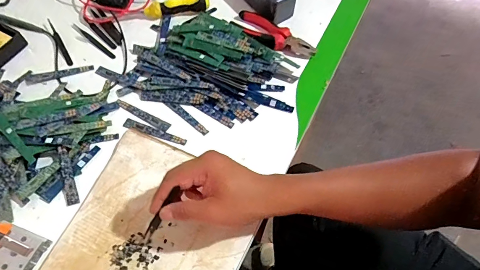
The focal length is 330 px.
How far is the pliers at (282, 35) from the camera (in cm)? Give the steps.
Opposite edges: (238, 14), (312, 57)
True size across the line of sight ~ 14.5 cm
Size in the image = sqrt((312 - 238)**2 + (57 - 14)**2) = 86 px
Depth = focal length * true size / size in the image = 330 * 14.5 / 86 = 55.6 cm
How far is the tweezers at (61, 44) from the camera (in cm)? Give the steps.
Opposite edges: (48, 21), (71, 66)
True size across the line of sight ~ 8.7 cm
Size in the image = sqrt((71 - 48)**2 + (66 - 21)**2) = 51 px
Depth = focal length * true size / size in the image = 330 * 8.7 / 51 = 56.3 cm
